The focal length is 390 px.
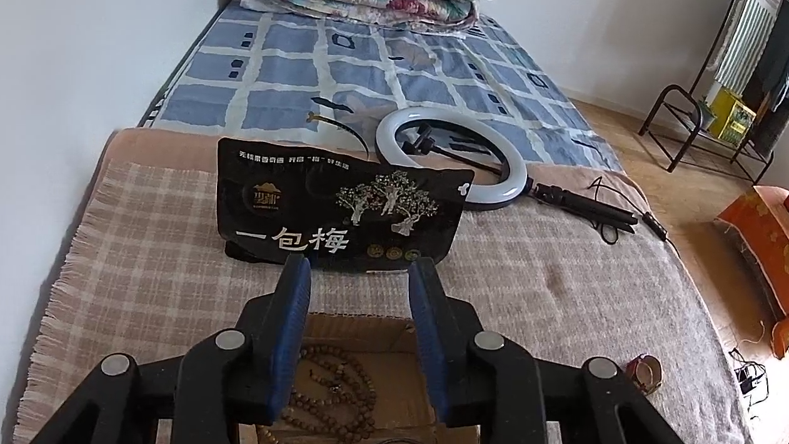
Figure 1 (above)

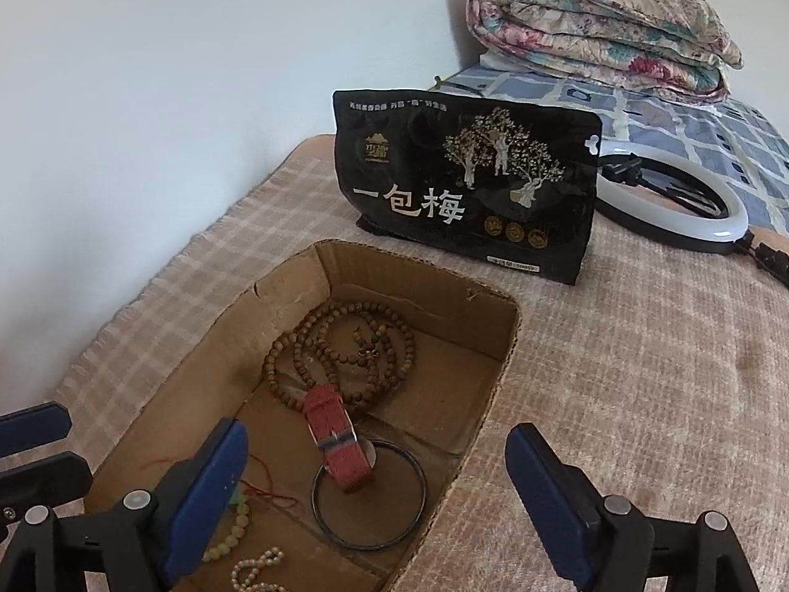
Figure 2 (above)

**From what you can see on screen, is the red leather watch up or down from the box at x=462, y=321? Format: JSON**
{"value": "down"}

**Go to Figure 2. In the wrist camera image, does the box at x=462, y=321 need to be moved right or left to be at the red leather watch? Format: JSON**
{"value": "left"}

